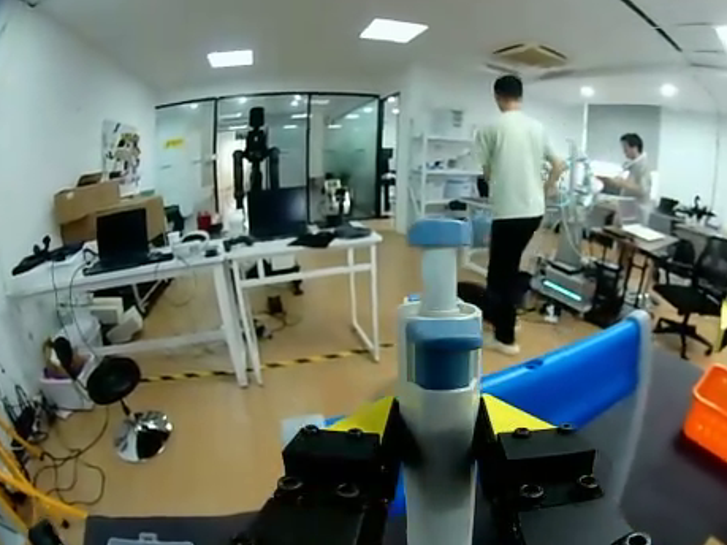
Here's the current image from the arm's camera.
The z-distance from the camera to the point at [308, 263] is 11.9 feet.
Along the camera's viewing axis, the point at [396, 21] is 8.9 feet out.
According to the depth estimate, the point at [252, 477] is 3.8 feet from the camera.
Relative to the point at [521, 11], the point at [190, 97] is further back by 7.9 feet.
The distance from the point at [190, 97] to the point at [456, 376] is 19.8 feet.
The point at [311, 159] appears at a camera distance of 18.0 feet.
